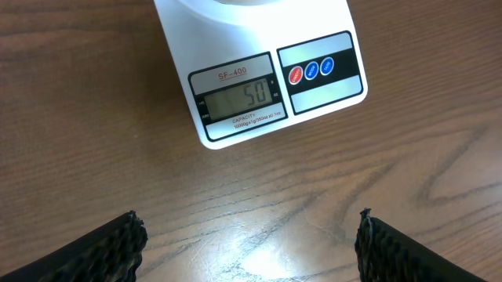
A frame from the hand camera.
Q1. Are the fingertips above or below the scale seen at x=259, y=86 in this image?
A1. below

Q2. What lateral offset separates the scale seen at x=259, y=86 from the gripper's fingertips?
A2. right 0.5cm

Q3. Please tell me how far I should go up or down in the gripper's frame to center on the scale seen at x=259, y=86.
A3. up 2.2cm

